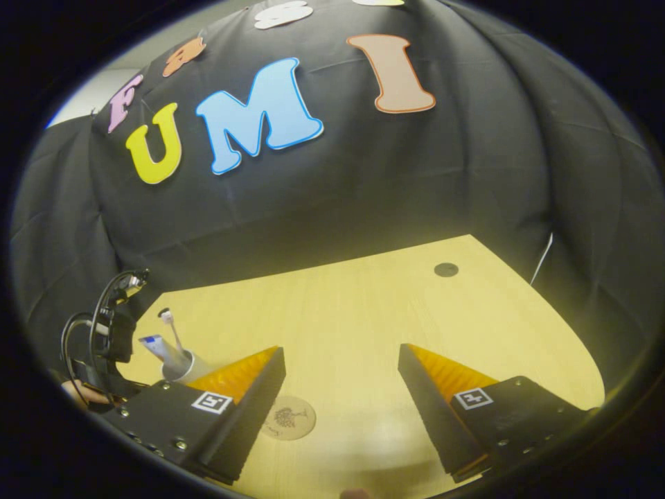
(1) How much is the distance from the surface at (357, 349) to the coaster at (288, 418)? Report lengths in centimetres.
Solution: 16.1 centimetres
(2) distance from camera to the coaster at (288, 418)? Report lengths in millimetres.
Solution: 205 millimetres
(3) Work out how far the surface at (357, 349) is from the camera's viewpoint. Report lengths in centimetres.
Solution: 31.0 centimetres
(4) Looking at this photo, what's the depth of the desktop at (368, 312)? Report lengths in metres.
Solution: 0.387 metres
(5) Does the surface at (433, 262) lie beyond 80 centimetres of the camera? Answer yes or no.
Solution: no
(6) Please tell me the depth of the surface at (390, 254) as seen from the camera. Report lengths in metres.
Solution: 0.577 metres
